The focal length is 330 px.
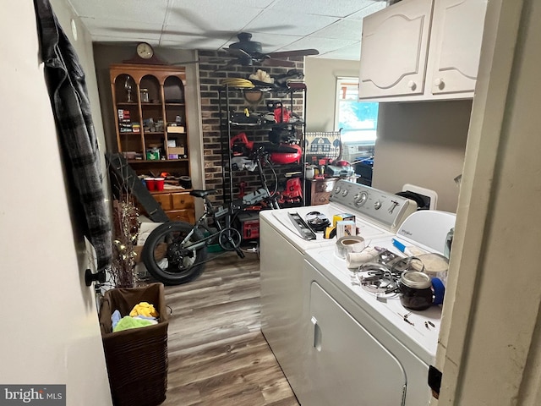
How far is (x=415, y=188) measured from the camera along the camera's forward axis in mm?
1985

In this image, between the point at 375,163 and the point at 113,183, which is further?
the point at 113,183

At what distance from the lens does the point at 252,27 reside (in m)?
2.88

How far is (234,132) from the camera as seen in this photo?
4.03 meters

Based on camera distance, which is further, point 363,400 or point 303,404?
point 303,404

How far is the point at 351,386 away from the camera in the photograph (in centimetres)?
121

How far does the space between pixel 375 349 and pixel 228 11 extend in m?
2.42

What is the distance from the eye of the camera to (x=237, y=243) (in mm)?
3529

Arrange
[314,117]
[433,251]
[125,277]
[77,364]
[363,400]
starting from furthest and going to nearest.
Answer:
1. [314,117]
2. [125,277]
3. [433,251]
4. [363,400]
5. [77,364]

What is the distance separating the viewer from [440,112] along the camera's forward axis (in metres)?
1.79

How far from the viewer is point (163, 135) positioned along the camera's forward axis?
3.83 metres

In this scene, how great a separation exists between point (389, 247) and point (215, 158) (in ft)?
9.57

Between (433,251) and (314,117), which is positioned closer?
(433,251)

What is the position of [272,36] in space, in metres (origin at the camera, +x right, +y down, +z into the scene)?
(0.02, -1.64, 3.23)

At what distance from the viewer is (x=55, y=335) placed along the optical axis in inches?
29.1

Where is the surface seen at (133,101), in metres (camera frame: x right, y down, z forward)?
(-1.52, -1.13, 3.62)

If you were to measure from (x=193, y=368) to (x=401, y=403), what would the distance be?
1.47m

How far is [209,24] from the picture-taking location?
2.79m

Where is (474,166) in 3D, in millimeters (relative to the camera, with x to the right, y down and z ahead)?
(324, -58, 519)

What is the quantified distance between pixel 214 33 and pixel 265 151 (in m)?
1.30

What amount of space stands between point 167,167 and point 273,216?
2.38 metres

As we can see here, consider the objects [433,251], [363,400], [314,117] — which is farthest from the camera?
[314,117]

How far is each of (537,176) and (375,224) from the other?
140 centimetres
